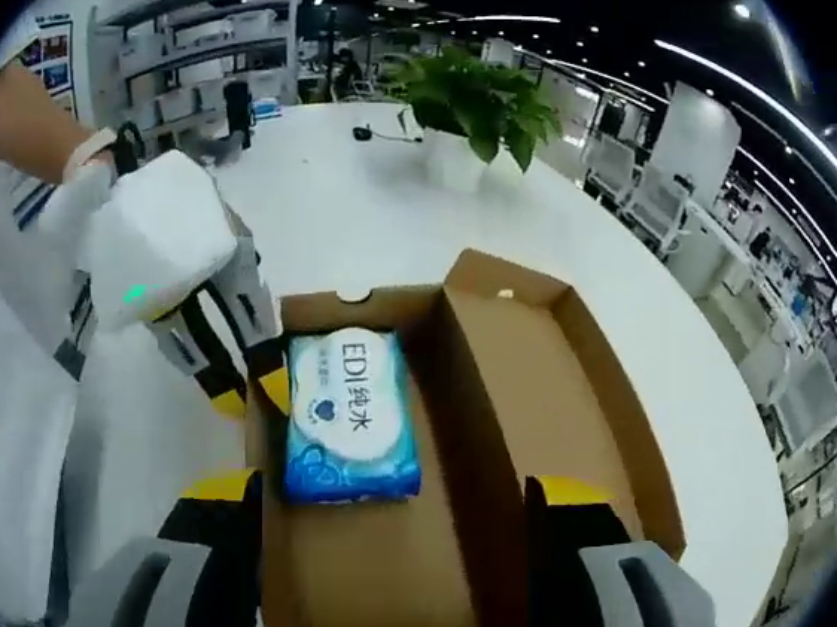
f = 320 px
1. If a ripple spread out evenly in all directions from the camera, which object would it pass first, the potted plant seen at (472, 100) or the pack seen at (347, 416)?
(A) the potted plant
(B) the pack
B
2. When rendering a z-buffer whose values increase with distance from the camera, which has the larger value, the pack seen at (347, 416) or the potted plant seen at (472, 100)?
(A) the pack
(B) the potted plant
B
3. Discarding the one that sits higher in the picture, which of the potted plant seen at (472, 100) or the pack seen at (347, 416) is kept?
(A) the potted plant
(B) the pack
B
